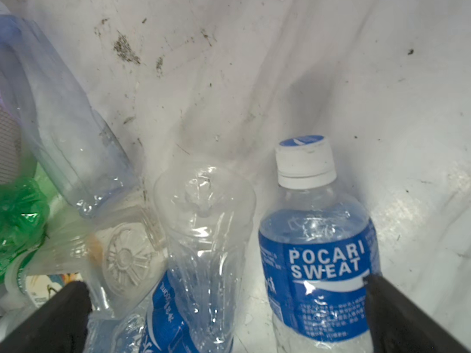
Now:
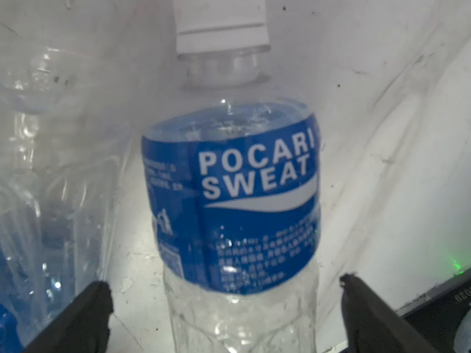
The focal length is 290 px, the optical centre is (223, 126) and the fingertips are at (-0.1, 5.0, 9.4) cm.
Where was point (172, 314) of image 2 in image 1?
[278, 345]
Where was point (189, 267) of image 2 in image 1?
[286, 316]
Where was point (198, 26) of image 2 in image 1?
[289, 175]
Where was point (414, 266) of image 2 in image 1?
out of view
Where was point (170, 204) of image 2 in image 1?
[274, 275]
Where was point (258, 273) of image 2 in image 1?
[328, 329]
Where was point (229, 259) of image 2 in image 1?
[309, 316]
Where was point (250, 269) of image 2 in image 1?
[322, 325]
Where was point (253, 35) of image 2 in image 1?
[324, 178]
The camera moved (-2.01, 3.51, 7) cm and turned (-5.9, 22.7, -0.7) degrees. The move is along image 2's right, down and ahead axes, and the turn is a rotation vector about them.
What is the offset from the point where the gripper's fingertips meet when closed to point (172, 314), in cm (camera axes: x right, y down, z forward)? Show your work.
Match in image 1: (278, 345)
Lens distortion: small
Without the rotation = (278, 345) rotated by (5.9, -22.7, 0.7) degrees = (159, 302)
Parallax in x = 159 - 172 = -13 px
Pixels from centre = 159 - 223 = -64 px
Depth = (focal length · move right - pixels from centre · move ahead) / parallax = (290 · (-2.01) - (-64) · 7) / (-13) = (-582.9 - (-448)) / (-13) = -134.9 / (-13) = 10.4 cm
Right of the camera ≈ -1.8 cm
Down from the camera ≈ 6.3 cm
From the fingertips = (right, down, depth) - fingertips = (-1.8, 6.3, 10.4) - (-0.1, 5.0, 9.4) = (-1.7, 1.3, 1.0) cm
Would closing now pinch that exact spot? maybe
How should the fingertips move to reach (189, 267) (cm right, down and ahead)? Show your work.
Match in image 1: (286, 316)
Lens distortion: small
Without the rotation = (286, 316) rotated by (5.9, -22.7, 0.7) degrees = (167, 275)
Parallax in x = 167 - 189 = -22 px
Pixels from centre = 167 - 223 = -56 px
Depth = (focal length · move right - pixels from centre · move ahead) / parallax = (290 · (-2.01) - (-56) · 7) / (-22) = (-582.9 - (-392)) / (-22) = -190.9 / (-22) = 8.7 cm
Right of the camera ≈ -1.0 cm
Down from the camera ≈ 3.9 cm
From the fingertips = (right, down, depth) - fingertips = (-1.0, 3.9, 8.7) - (-0.1, 5.0, 9.4) = (-0.9, -1.1, -0.7) cm
Would closing now pinch that exact spot? maybe
